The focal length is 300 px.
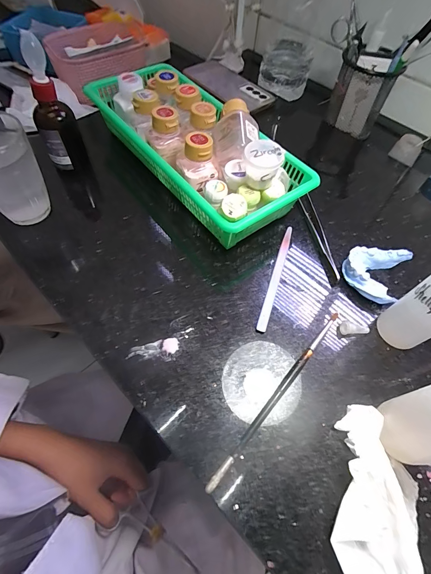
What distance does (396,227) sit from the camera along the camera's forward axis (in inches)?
14.28

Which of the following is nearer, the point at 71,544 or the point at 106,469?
the point at 71,544

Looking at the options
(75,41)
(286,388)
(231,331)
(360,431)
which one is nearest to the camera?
(360,431)

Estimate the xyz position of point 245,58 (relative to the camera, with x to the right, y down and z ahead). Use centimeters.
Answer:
(6.0, -45.9, 60.0)

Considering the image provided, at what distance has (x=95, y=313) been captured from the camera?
28.2 cm

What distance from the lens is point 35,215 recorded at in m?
0.329

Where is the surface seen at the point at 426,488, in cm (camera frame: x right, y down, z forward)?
(15.8, 15.1, 22.4)

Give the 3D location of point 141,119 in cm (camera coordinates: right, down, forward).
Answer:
(-9.1, -20.5, 36.5)

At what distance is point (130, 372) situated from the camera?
0.841 feet

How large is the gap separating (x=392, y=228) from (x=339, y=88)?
24.6cm

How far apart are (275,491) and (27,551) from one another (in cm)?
19.6

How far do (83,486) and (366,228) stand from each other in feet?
1.420

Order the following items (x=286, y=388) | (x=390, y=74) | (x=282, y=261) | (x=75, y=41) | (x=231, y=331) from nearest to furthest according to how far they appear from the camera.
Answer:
(x=286, y=388) < (x=231, y=331) < (x=282, y=261) < (x=390, y=74) < (x=75, y=41)

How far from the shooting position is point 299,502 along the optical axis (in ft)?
0.705

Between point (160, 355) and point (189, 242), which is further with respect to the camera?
point (189, 242)

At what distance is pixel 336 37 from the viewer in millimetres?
394

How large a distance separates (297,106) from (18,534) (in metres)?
0.686

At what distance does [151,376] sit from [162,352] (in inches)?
0.90

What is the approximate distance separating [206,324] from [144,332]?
0.059m

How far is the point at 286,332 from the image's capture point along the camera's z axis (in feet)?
0.933

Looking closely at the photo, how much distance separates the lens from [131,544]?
0.328m

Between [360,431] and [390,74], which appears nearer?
[360,431]

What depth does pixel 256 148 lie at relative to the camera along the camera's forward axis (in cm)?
28.2
